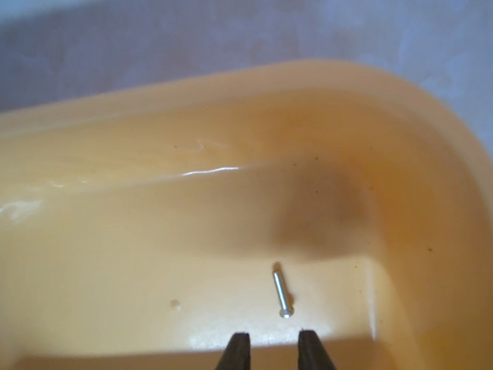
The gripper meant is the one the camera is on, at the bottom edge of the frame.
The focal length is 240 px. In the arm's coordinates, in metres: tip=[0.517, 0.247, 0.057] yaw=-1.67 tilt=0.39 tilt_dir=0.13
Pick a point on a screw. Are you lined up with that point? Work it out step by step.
Screw: at (286, 312)
Going straight down, the gripper lands at: (277, 308)
Error right in the picture ≈ 0.004 m
Error up in the picture ≈ -0.002 m
Picture right, in the arm's axes = (cos(yaw), sin(yaw)) = (cos(-1.67), sin(-1.67)) = (-0.099, -0.995)
Picture up, in the arm's axes = (-sin(yaw), cos(yaw)) = (0.995, -0.099)
Move = error right × picture right + error up × picture up = 0.004 × (-0.099, -0.995) + (-0.002) × (0.995, -0.099) = (-0.002, -0.004) m
New position = tip + move = (0.517, 0.247) + (-0.002, -0.004) = (0.515, 0.243) m
Length of the move = √((-0.002)² + (-0.004)²) = 0.004 m
Lined up (within 0.02 m)? 0.004 < 0.02, so yes
